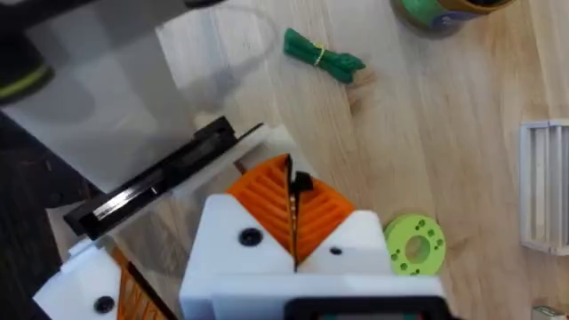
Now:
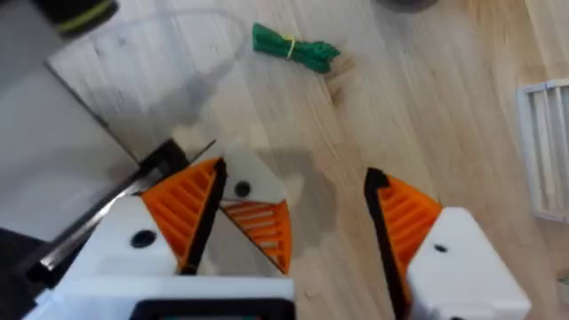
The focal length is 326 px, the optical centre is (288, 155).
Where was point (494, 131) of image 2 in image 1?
[495, 159]
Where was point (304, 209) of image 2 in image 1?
hidden
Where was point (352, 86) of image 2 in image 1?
[370, 99]
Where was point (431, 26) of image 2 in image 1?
[450, 53]
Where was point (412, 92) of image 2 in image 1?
[425, 113]
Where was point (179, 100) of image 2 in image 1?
[207, 88]
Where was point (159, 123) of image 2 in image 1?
[186, 108]
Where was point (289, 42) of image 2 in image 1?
[318, 50]
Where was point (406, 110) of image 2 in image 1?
[417, 129]
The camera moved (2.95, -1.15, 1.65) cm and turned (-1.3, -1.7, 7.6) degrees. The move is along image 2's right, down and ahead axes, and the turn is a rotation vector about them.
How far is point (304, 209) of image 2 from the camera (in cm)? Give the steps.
Same point in image 1: hidden, so can't triangulate
Estimated depth ≈ 39.3 cm
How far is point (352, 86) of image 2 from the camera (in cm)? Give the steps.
Same point in image 1: (370, 99)
Lens distortion: small
Corrected for the turn = (370, 99) rotated by (1.3, 1.7, -7.6) degrees = (372, 80)
Shift in x = 372 − 352 = 20 px
Pixels from centre = 372 − 288 = 84 px
Depth = (focal length × move right − pixels from centre × move ahead) / shift = (326 × 2.95 − 84 × 1.65) / 20 = (961.7 − 138.6) / 20 = 823.1 / 20 = 41.2 cm
